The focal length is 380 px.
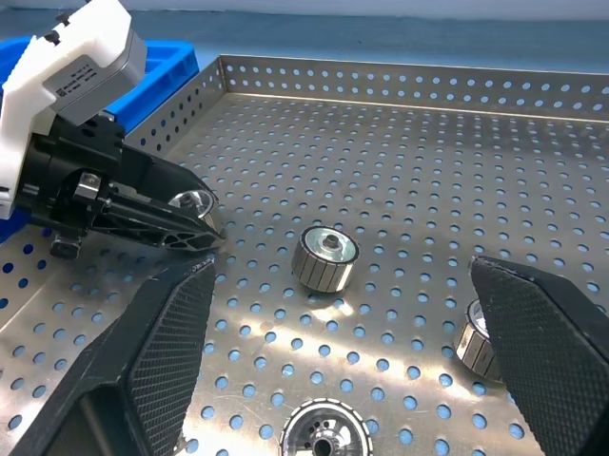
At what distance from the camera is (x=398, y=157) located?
0.330 m

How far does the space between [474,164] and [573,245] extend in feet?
0.323

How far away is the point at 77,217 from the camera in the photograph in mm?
201

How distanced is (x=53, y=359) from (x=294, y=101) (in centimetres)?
32.6

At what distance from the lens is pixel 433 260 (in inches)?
9.73

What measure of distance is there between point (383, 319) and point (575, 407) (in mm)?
155

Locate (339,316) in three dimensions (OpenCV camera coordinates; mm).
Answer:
(23, 52, 219)

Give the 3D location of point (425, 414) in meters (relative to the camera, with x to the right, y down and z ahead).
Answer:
(0.060, 0.090, 0.179)

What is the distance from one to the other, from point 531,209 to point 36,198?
31.7cm

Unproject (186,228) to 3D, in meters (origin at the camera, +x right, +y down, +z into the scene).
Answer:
(-0.070, 0.000, 0.234)

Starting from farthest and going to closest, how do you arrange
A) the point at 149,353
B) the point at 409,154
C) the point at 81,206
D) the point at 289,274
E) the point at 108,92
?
the point at 409,154
the point at 289,274
the point at 81,206
the point at 108,92
the point at 149,353

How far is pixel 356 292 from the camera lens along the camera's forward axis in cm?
23.1

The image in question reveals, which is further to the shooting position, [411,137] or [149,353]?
[411,137]

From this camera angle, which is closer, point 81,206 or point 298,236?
point 81,206

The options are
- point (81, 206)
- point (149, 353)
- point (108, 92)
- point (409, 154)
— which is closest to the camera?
point (149, 353)

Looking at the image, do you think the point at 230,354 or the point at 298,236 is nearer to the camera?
the point at 230,354

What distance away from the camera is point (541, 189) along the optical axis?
11.49 inches

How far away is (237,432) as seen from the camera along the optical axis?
177 mm

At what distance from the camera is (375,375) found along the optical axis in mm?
194

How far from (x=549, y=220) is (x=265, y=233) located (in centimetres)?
20.5

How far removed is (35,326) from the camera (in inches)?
8.82

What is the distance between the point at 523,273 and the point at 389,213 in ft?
0.658

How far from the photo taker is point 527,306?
0.252 feet
